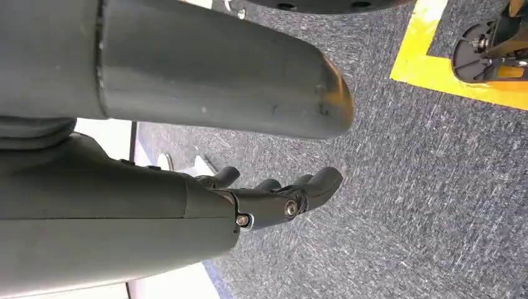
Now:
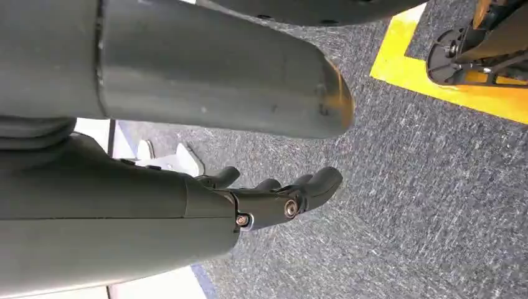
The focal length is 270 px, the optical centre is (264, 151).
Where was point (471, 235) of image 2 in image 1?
[515, 244]
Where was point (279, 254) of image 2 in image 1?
[301, 266]
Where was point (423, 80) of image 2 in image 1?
[449, 79]
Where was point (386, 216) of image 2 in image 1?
[416, 225]
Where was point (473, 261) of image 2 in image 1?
[519, 275]
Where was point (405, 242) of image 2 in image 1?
[438, 252]
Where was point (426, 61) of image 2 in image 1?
[451, 59]
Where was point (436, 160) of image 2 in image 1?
[469, 163]
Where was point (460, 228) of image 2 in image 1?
[501, 237]
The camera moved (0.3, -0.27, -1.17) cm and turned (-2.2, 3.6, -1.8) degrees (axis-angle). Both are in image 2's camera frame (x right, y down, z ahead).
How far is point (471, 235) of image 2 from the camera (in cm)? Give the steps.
Same point in image 1: (515, 244)
Lens distortion: small
Corrected for the turn = (515, 244) rotated by (2.2, -3.6, 1.8) degrees = (480, 235)
Shift in x = 480 - 471 = 9 px, too small to triangulate
Depth by eye ≈ 38.7 cm
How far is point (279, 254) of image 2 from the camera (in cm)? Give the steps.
Same point in image 1: (301, 266)
Lens distortion: small
Corrected for the turn = (301, 266) rotated by (2.2, -3.6, 1.8) degrees = (280, 254)
Shift in x = 280 - 279 = 1 px, too small to triangulate
Depth by eye ≈ 70.5 cm
